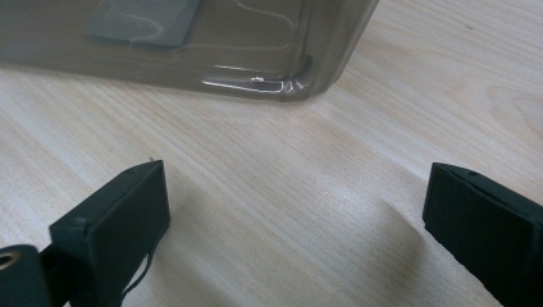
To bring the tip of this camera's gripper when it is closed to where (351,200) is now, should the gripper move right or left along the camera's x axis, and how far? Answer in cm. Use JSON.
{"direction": "right", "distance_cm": 2.3}

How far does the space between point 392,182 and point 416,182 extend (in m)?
0.010

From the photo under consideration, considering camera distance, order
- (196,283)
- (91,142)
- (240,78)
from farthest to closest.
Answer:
(240,78) → (91,142) → (196,283)

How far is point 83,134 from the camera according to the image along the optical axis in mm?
116

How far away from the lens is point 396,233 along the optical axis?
4.08 inches

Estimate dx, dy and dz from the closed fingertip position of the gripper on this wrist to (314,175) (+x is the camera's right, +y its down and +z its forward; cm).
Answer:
(0.9, 0.1, 0.0)

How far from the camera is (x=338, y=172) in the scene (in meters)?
0.114

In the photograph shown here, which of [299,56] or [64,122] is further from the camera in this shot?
[299,56]

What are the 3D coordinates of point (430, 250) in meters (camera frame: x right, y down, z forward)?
(0.059, 0.035, 0.102)

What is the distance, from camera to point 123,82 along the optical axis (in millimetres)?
130

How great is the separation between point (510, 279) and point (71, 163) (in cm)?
14.3

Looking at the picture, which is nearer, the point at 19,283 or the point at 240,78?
the point at 19,283

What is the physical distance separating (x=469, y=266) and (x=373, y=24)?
0.446 feet

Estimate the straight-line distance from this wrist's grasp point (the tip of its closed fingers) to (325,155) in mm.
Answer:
17

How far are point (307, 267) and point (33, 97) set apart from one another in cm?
13.8

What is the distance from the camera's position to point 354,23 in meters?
0.159

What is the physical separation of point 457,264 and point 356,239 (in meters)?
0.037

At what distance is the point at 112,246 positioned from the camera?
61 mm

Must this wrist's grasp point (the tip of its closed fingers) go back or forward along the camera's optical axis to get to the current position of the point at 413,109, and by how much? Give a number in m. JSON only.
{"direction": "forward", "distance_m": 0.020}

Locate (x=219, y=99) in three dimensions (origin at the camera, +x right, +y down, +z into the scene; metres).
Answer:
(-0.023, -0.026, 0.129)

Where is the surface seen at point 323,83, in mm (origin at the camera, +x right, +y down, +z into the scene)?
(26, -35, 136)

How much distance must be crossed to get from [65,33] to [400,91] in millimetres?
173

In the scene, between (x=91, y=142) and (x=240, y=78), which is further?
(x=240, y=78)

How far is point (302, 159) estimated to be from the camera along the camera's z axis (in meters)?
0.116

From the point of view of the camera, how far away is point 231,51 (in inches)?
5.62

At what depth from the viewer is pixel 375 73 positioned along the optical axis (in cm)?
14.2

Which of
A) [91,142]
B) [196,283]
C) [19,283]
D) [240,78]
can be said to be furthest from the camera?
[240,78]
